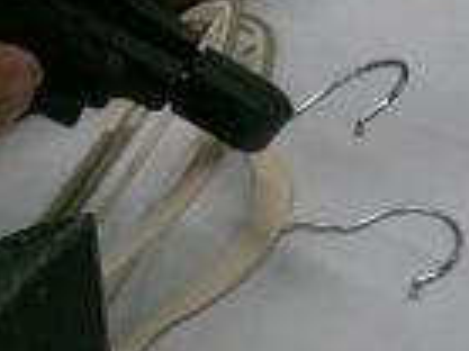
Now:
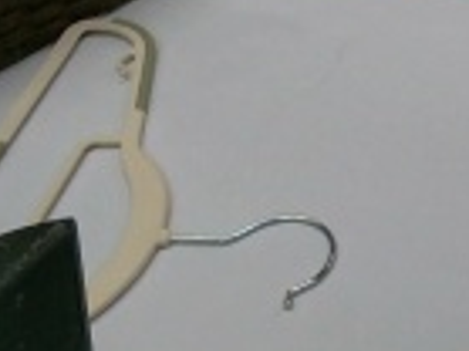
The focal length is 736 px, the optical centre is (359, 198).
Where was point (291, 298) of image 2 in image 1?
[417, 288]
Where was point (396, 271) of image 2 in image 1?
out of view
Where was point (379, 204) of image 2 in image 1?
out of view
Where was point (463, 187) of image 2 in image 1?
out of view
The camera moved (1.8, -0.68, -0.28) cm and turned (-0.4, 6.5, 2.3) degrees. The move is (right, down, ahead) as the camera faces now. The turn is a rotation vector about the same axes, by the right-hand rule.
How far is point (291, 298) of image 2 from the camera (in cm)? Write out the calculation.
Same point in image 1: (417, 288)
Lens distortion: small
With the camera's turn undone = (417, 288) rotated by (0.4, -6.5, -2.3) degrees = (337, 282)
Parallax in x = 337 − 291 = 46 px
Pixels from centre = 337 − 359 = -22 px
Depth = (focal length × move right − pixels from centre × move ahead) ÷ parallax = (736 × 1.8 − (-22) × (-0.28)) ÷ 46 = (1324.8 − 6.16) ÷ 46 = 1318.64 ÷ 46 = 28.7 cm
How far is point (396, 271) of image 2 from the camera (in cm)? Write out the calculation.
Same point in image 1: out of view, so can't triangulate
Estimated depth ≈ 29.8 cm
